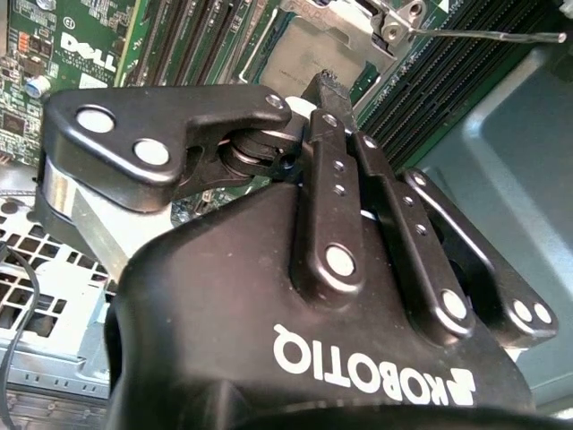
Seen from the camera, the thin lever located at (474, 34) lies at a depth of 0.13 meters.
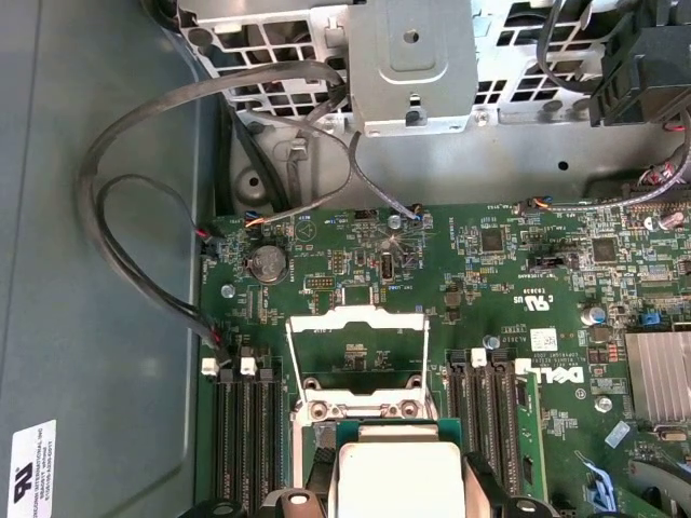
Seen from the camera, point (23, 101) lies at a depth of 0.13 meters.
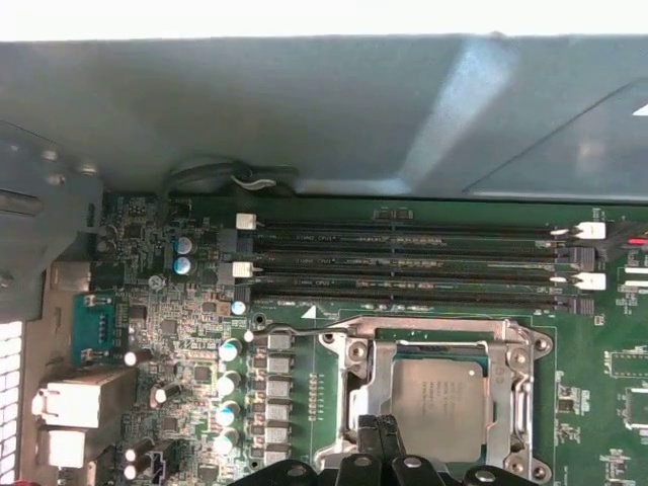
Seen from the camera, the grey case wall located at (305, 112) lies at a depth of 0.10 meters.
